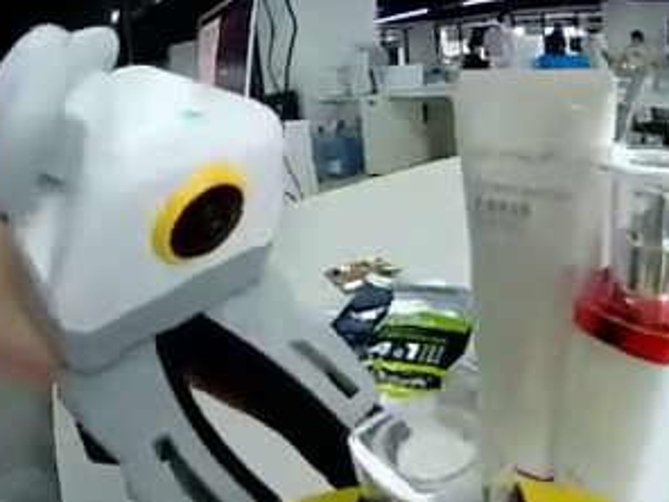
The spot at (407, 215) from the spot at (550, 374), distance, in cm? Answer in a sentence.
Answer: They're about 50.0 cm apart.
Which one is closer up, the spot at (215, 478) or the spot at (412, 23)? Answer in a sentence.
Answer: The nearer one is the spot at (215, 478).
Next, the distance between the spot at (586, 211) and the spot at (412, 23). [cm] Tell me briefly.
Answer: About 600.3 cm, straight-line.
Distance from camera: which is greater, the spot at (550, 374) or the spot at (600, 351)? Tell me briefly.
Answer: The spot at (550, 374), by depth.
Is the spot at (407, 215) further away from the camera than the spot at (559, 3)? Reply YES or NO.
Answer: NO
